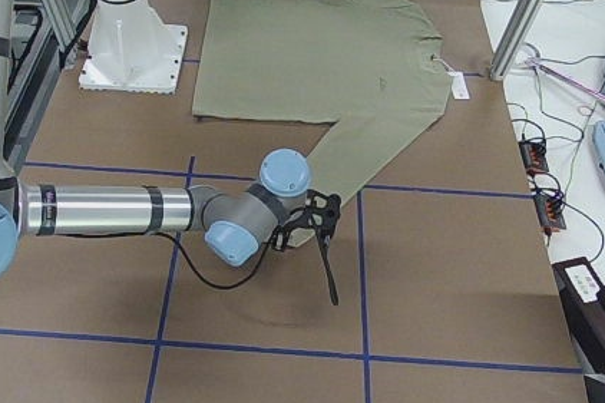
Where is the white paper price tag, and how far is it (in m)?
(459, 88), 1.419 m
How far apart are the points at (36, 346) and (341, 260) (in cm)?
63.1
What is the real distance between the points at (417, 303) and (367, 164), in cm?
36.0
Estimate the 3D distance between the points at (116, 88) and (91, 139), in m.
0.178
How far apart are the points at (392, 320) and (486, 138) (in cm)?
56.4
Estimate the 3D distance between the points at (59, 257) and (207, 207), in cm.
43.9
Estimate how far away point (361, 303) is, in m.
1.067
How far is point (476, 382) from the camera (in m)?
0.981
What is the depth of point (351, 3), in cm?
162.5
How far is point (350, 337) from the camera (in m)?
1.030
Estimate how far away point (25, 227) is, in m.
0.745
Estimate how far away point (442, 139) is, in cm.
131.9
